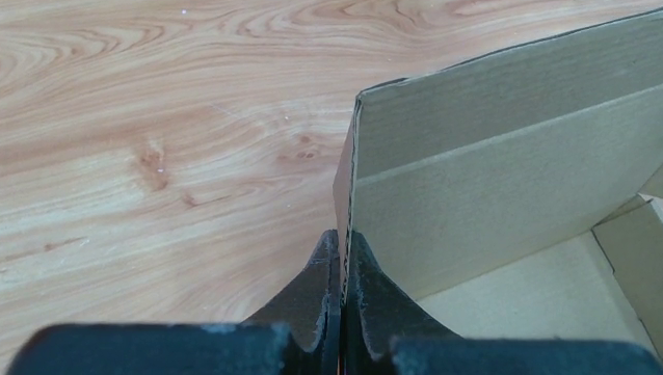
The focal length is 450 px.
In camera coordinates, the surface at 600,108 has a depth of 5 inches.
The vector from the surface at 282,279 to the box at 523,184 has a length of 6 inches.
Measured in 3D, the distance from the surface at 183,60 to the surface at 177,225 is 4 inches.
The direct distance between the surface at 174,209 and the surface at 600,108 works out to 8 inches.
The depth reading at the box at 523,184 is 7 inches.
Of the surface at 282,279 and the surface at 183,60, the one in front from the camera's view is the surface at 282,279.
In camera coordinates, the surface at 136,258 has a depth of 10 inches.
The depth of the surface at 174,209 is 10 inches.
